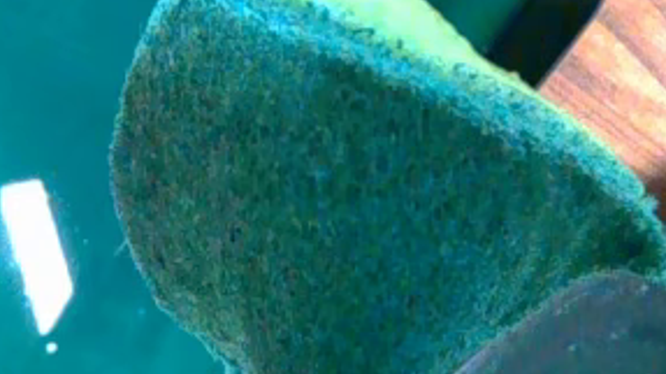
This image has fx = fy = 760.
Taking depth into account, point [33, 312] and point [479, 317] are 208 millimeters apart.
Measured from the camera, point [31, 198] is 237 millimeters away.
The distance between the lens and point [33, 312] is 248 millimeters.
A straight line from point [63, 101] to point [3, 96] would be 18 millimeters long.
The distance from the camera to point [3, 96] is 227 millimeters.
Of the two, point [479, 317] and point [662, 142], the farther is point [662, 142].
